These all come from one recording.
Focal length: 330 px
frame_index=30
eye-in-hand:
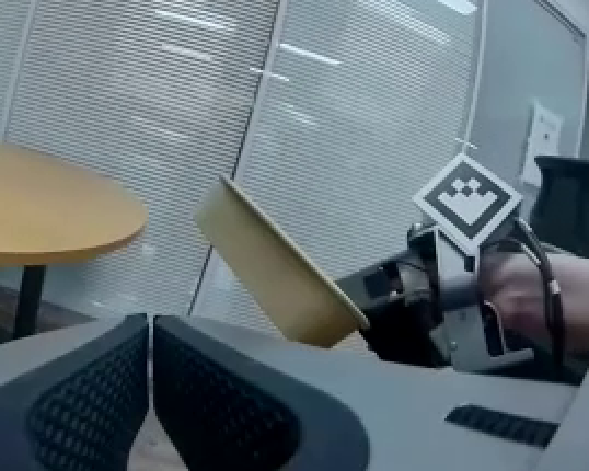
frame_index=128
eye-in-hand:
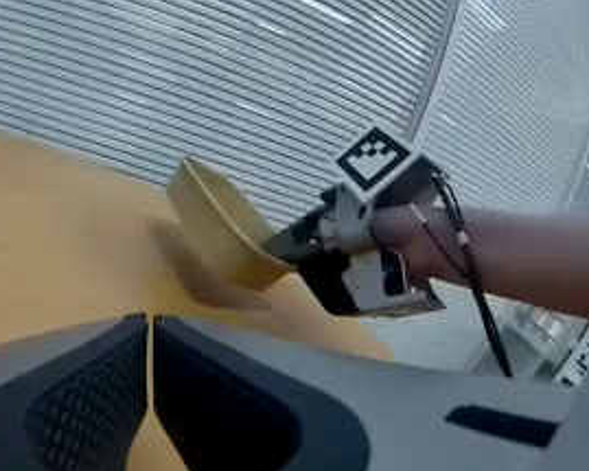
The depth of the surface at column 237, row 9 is 0.62 m.
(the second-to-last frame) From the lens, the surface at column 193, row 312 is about 1.62 m away.
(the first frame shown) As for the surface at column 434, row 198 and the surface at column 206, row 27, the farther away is the surface at column 206, row 27.
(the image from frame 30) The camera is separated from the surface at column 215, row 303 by 1.65 m.
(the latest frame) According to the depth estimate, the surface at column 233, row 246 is 0.32 m from the camera.
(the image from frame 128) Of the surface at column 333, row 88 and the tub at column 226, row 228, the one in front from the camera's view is the tub at column 226, row 228.
